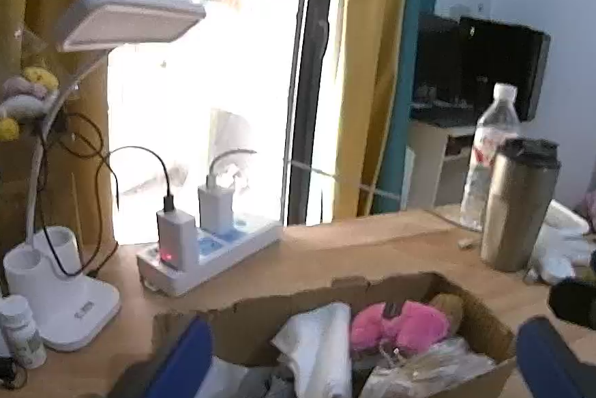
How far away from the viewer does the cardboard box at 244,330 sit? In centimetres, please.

31.5 centimetres

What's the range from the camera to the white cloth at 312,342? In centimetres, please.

29.7 centimetres

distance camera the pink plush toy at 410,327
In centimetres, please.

29.9 centimetres

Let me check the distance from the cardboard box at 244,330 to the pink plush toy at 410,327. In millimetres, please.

131 millimetres

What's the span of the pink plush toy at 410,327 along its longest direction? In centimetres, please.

7.7 centimetres

